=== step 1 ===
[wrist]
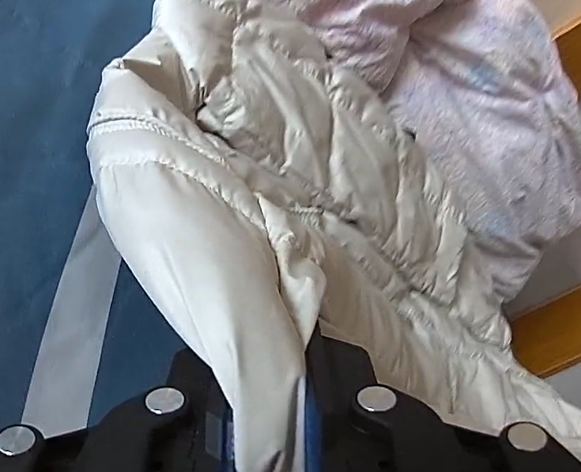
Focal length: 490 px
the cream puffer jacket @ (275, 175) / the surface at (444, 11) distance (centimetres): 49
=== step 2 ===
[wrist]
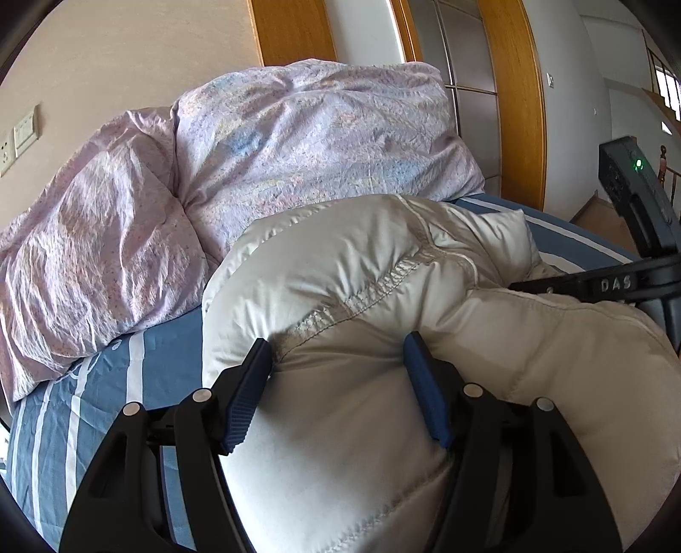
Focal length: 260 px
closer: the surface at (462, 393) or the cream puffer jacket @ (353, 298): surface at (462, 393)
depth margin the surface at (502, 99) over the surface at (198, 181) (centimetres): 65
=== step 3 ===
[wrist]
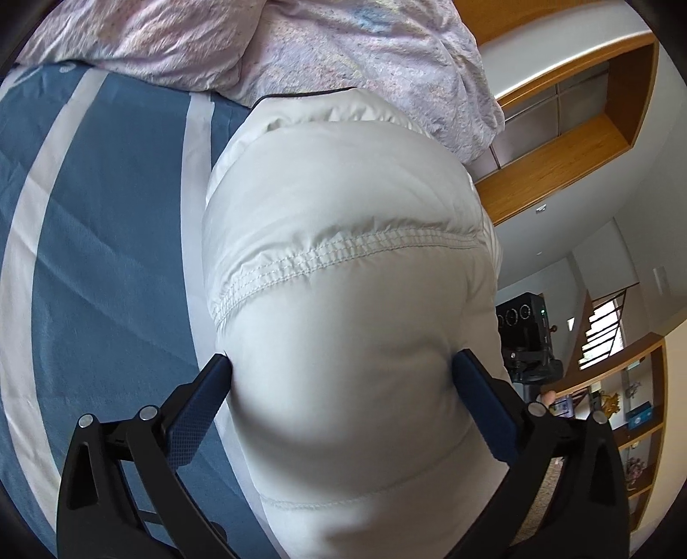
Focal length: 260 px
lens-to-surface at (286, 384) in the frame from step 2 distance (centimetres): 10
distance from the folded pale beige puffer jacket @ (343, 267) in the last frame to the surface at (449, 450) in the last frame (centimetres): 9
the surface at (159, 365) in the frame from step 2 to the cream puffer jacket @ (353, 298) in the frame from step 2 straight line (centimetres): 26
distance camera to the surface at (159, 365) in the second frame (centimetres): 24
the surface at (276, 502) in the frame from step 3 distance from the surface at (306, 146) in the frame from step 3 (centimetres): 17
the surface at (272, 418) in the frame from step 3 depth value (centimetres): 9
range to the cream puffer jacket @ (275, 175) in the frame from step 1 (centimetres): 29
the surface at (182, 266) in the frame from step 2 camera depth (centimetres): 31
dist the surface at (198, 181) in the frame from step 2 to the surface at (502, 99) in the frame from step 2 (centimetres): 154
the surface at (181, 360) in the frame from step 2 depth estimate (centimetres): 25
